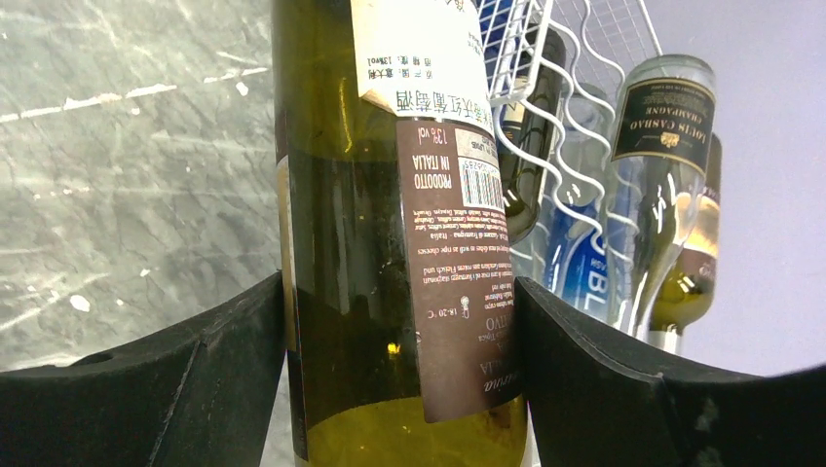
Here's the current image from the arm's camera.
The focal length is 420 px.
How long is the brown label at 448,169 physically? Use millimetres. Approximately 76 mm
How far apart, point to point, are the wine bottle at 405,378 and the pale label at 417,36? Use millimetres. Approximately 91 mm
